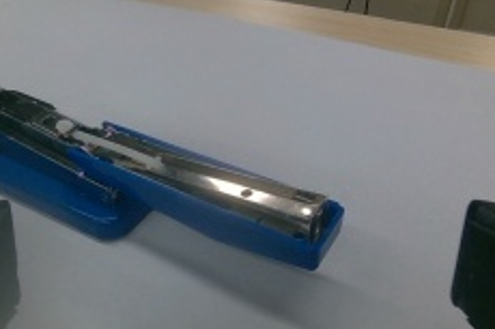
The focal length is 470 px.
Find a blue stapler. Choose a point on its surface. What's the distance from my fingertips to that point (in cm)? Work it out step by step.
Where the fingertips would meet: at (227, 213), depth ~ 11.2 cm
Blue stapler: at (91, 175), depth ~ 20.1 cm
Forward = object depth - fingertip depth = 20.1 - 11.2 = 8.9 cm
Right of the fingertips ~ -5.1 cm
Down from the fingertips ~ -1.1 cm
Distance = sqrt(forward**2 + right**2 + down**2) = sqrt(8.9**2 + (-5.1)**2 + (-1.1)**2) = 10.3 cm
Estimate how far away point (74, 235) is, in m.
0.20
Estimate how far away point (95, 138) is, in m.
0.20
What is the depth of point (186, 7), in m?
0.45
